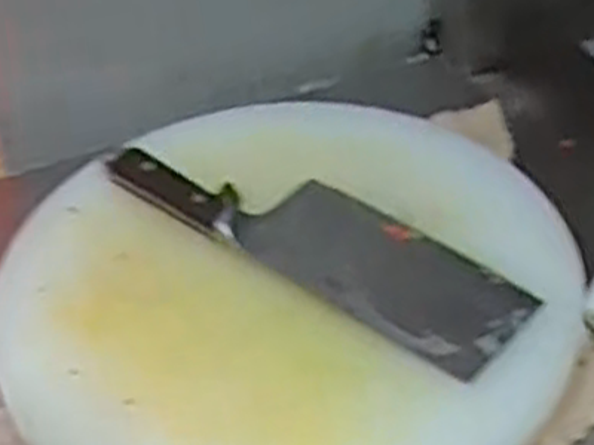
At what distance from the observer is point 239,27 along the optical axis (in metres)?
1.102

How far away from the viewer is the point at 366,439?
2.019 feet

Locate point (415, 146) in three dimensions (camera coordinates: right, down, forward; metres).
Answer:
(0.087, -0.056, 0.818)

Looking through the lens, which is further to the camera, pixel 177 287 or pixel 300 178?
pixel 300 178

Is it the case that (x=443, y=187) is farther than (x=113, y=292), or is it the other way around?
(x=443, y=187)

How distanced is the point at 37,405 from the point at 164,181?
0.612 feet

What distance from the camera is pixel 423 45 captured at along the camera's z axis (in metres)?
0.942

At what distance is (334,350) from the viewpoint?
2.192ft

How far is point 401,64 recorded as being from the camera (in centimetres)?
94.9

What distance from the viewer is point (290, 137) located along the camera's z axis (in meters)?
0.806

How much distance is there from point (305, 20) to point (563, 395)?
60.4cm

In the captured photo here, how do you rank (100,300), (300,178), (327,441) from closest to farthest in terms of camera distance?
(327,441)
(100,300)
(300,178)

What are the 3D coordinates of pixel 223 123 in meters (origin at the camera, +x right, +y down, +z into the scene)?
(-0.055, -0.074, 0.838)

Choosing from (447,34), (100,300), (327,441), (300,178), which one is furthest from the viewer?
(447,34)

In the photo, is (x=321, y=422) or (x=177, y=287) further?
(x=177, y=287)

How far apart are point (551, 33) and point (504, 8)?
0.052m

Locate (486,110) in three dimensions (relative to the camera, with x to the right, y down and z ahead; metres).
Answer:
(0.149, -0.088, 0.873)

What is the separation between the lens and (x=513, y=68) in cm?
93.0

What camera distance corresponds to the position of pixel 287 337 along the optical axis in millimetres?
679

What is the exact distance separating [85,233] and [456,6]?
35.7 cm

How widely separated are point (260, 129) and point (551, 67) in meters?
0.274

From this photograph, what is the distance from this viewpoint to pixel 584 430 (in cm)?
64.9

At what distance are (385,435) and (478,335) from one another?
94 millimetres
